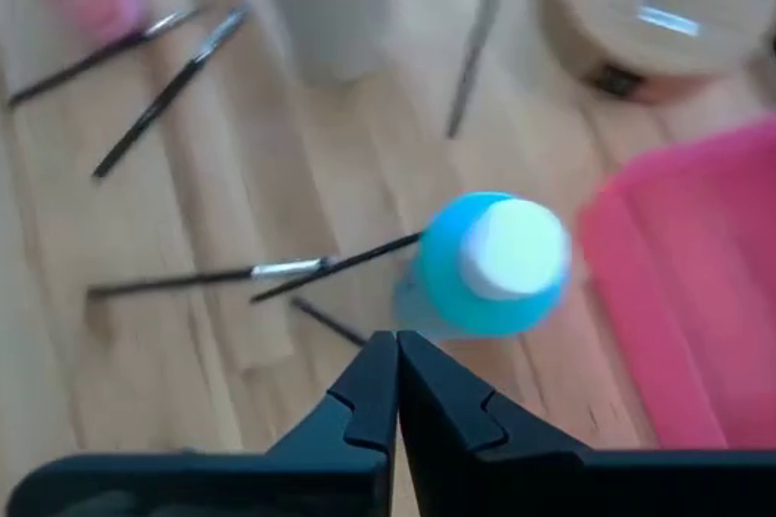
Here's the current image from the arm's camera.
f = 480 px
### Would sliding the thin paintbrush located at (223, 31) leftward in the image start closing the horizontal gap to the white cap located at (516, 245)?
no

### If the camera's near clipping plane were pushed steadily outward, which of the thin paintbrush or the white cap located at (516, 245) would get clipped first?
the white cap

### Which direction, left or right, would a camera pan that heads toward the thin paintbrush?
left

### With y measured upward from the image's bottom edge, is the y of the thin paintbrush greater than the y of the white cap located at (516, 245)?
yes

